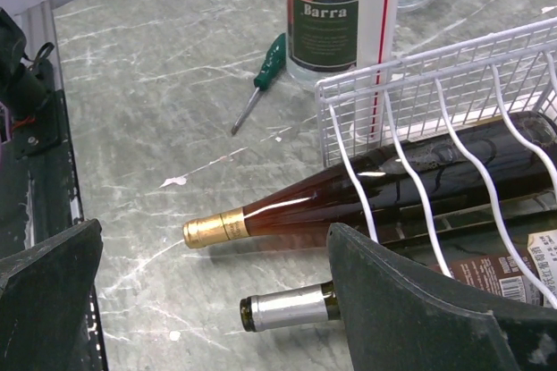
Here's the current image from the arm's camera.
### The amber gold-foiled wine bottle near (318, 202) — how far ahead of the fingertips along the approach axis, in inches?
5.0

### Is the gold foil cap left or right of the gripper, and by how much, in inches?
0.4 left

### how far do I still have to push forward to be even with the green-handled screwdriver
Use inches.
14.1

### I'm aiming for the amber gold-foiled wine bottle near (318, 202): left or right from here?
right

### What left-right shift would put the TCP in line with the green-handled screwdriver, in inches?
2.5 right

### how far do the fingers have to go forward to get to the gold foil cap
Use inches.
4.8

